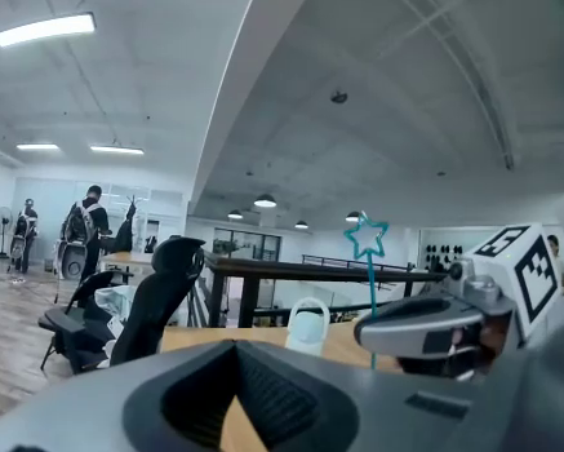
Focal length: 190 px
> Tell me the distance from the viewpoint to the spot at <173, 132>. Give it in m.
About 3.981 m.
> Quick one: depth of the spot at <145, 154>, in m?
About 4.170 m.
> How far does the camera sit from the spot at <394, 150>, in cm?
About 431.5 cm.
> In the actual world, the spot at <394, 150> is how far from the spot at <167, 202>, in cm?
About 575.1 cm.
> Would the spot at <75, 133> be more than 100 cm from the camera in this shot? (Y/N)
Y.
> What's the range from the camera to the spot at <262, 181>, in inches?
About 239.9 in.
